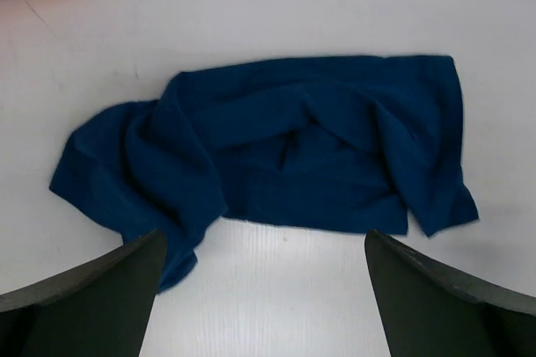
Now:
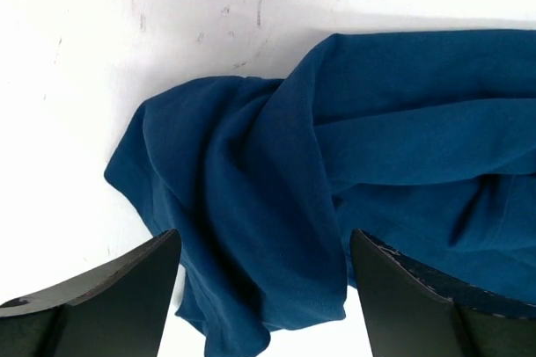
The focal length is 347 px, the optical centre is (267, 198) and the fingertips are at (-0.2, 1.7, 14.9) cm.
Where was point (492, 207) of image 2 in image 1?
[295, 147]
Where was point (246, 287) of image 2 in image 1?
[170, 211]
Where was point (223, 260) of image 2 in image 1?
[151, 200]
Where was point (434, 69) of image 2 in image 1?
[238, 80]
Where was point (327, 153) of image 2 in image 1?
[196, 128]
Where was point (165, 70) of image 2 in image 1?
[82, 113]
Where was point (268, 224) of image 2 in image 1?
[172, 162]
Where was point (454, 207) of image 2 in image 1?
[276, 152]
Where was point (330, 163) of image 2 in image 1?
[199, 133]
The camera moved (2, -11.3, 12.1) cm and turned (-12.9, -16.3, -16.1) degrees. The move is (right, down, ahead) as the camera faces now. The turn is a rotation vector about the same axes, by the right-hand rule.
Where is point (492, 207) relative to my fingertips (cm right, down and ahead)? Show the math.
Match in image 1: (295, 147)
Lens distortion: small
Without the rotation = (295, 147) rotated by (12.9, 16.3, 16.1) degrees = (431, 83)
Shift in y = 83 - 207 = -124 px
Pixels from centre = 83 - 198 = -115 px
Depth = (focal length * move down - pixels from centre * move ahead) / shift = (347 * (-11.3) - (-115) * 12.1) / (-124) = (-3921.1 - (-1391.5)) / (-124) = -2529.6 / (-124) = 20.4 cm
Right of the camera ≈ 13.4 cm
Down from the camera ≈ 0.5 cm
From the fingertips = (right, down, depth) - fingertips = (13.4, 0.5, 20.4) - (-0.2, 1.7, 14.9) = (13.6, -1.2, 5.5) cm
Between the fingers? no
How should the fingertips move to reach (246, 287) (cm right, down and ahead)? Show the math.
Match in image 1: (170, 211)
Lens distortion: small
Without the rotation = (170, 211) rotated by (12.9, 16.3, 16.1) degrees = (280, 120)
Shift in y = 120 - 287 = -167 px
Pixels from centre = 120 - 198 = -78 px
Depth = (focal length * move down - pixels from centre * move ahead) / shift = (347 * (-11.3) - (-78) * 12.1) / (-167) = (-3921.1 - (-943.8)) / (-167) = -2977.3 / (-167) = 17.8 cm
Right of the camera = (x - centre x) * depth / focal length = (246 - 267) * 17.8 / 347 = -1.1 cm
Down from the camera = (y - centre y) * depth / focal length = (287 - 198) * 17.8 / 347 = 4.6 cm
From the fingertips = (right, down, depth) - fingertips = (-1.1, 4.6, 17.8) - (-0.2, 1.7, 14.9) = (-0.9, 2.9, 2.9) cm
Between the fingers? no
